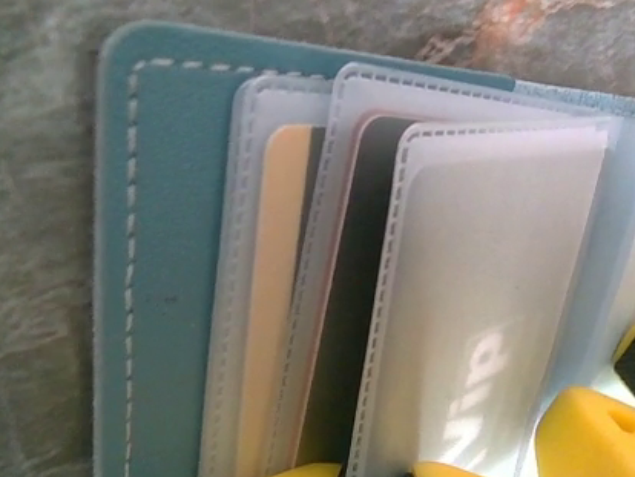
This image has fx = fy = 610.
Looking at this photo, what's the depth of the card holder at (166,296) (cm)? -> Approximately 7.2 cm
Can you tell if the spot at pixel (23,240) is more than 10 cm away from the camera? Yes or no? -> No
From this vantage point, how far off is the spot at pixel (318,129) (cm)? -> Approximately 7.4 cm
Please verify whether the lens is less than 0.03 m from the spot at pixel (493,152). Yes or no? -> No
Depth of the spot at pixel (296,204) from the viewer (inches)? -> Approximately 3.0 in
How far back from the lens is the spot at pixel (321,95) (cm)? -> Approximately 7.4 cm
